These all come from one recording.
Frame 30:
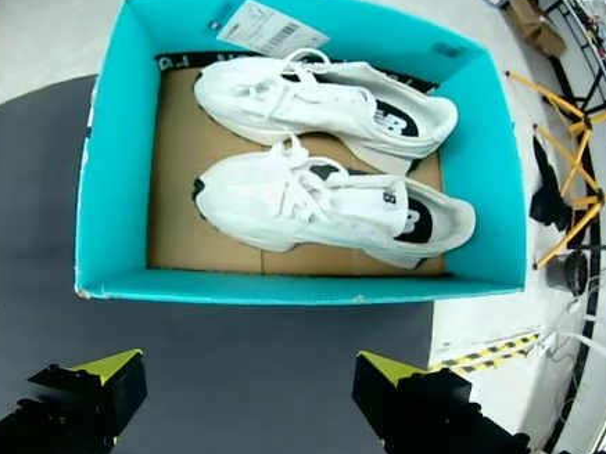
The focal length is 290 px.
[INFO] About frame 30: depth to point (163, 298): 17cm
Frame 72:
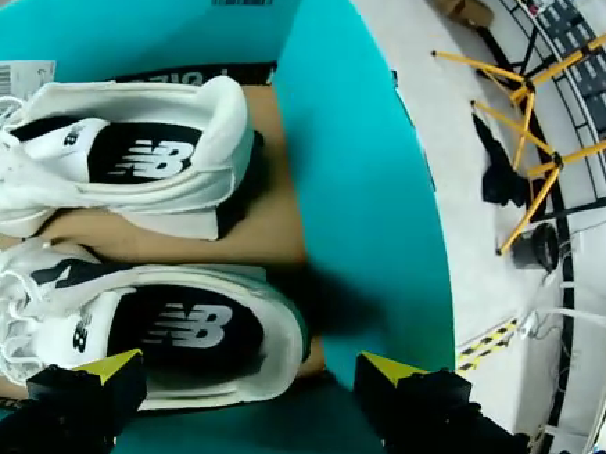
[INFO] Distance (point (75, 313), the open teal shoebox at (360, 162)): 17cm
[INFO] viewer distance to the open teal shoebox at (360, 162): 15cm
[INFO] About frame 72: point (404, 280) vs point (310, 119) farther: Point (310, 119)
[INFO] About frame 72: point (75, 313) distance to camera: 11cm
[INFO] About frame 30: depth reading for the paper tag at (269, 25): 26cm
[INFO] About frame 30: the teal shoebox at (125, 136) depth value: 24cm
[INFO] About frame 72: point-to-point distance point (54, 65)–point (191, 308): 21cm
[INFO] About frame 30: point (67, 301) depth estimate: 29cm
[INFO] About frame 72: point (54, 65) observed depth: 14cm
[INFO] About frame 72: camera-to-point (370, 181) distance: 15cm
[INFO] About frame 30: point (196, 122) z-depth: 33cm
